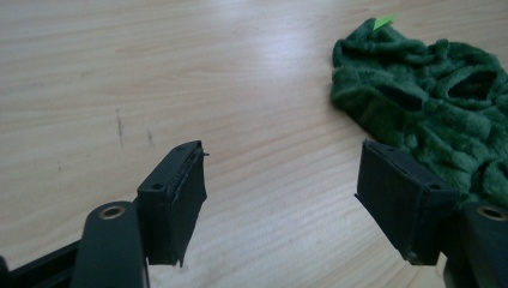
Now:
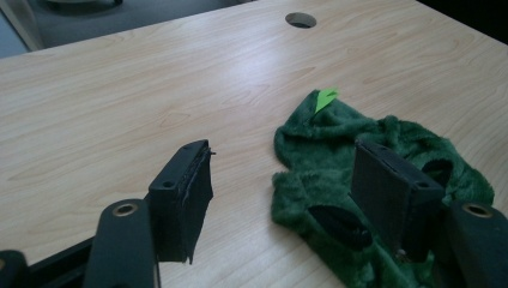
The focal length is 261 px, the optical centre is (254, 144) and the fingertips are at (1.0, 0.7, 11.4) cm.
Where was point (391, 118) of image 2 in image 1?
[442, 40]
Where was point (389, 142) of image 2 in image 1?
[439, 57]
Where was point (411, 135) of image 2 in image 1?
[460, 51]
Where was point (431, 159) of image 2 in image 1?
[477, 70]
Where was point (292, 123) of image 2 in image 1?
[351, 38]
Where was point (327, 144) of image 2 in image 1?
[379, 62]
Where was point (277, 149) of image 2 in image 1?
[335, 58]
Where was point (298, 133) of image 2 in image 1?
[356, 46]
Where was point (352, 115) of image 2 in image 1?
[404, 41]
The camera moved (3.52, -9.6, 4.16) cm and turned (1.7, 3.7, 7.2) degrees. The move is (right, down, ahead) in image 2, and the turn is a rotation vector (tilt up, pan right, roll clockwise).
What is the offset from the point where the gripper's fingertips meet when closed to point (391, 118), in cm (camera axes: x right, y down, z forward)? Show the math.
Match in image 1: (442, 40)
Lens distortion: small
With the camera's turn undone = (442, 40) rotated by (-1.7, -3.7, -7.2) degrees = (402, 32)
Shift in y = 32 - 118 = -86 px
Pixels from centre = 32 - 144 = -112 px
Depth = (focal length * move down - pixels from centre * move ahead) / shift = (261 * (-9.6) - (-112) * 4.16) / (-86) = (-2505.6 - (-465.92)) / (-86) = -2039.68 / (-86) = 23.7 cm
Right of the camera = (x - centre x) * depth / focal length = (391 - 254) * 23.7 / 261 = 12.4 cm
Down from the camera = (y - centre y) * depth / focal length = (118 - 144) * 23.7 / 261 = -2.4 cm
Offset = (right, down, depth) - fingertips = (12.4, -2.4, 23.7) - (1.0, 0.7, 11.4) = (11.4, -3.1, 12.3) cm
Between the fingers? no
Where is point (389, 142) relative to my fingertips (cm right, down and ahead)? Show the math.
Match in image 1: (439, 57)
Lens distortion: small
With the camera's turn undone = (439, 57) rotated by (-1.7, -3.7, -7.2) degrees = (402, 49)
Shift in y = 49 - 142 = -93 px
Pixels from centre = 49 - 144 = -95 px
Depth = (focal length * move down - pixels from centre * move ahead) / shift = (261 * (-9.6) - (-95) * 4.16) / (-93) = (-2505.6 - (-395.2)) / (-93) = -2110.4 / (-93) = 22.7 cm
Right of the camera = (x - centre x) * depth / focal length = (389 - 254) * 22.7 / 261 = 11.7 cm
Down from the camera = (y - centre y) * depth / focal length = (142 - 144) * 22.7 / 261 = -0.2 cm
Offset = (right, down, depth) - fingertips = (11.7, -0.2, 22.7) - (1.0, 0.7, 11.4) = (10.7, -0.9, 11.3) cm
Between the fingers? no
